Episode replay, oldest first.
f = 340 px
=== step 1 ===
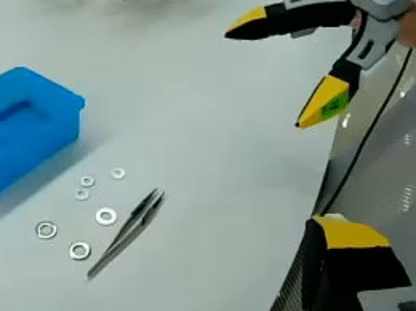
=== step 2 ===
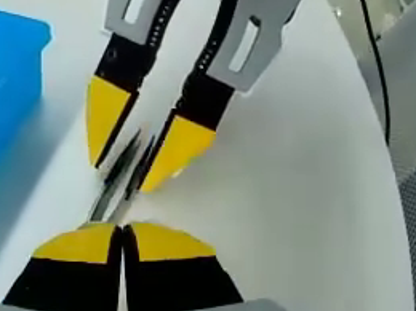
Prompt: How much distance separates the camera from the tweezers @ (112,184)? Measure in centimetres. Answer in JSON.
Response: {"result_cm": 18.1}

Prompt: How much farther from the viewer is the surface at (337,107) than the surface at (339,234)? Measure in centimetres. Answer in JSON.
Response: {"result_cm": 8.6}

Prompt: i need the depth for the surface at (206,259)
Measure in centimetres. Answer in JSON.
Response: {"result_cm": 9.2}

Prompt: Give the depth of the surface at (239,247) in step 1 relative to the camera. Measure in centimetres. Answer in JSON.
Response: {"result_cm": 32.4}

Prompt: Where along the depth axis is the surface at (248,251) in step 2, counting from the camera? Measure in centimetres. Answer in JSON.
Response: {"result_cm": 18.1}

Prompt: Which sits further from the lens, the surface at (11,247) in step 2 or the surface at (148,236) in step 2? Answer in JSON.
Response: {"result": "surface at (11,247) in step 2"}

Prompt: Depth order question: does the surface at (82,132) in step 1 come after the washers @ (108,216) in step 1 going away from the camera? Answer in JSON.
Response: {"result": true}

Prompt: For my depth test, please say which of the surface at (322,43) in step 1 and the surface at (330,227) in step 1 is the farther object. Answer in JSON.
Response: {"result": "surface at (322,43) in step 1"}

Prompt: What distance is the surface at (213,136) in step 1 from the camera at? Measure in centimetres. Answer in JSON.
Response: {"result_cm": 44.4}

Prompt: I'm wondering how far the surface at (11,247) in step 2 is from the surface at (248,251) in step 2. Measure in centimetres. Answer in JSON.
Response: {"result_cm": 12.1}

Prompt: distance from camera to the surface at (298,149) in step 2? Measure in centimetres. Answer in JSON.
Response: {"result_cm": 24.3}

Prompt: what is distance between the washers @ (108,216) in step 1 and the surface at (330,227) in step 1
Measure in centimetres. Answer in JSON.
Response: {"result_cm": 25.2}

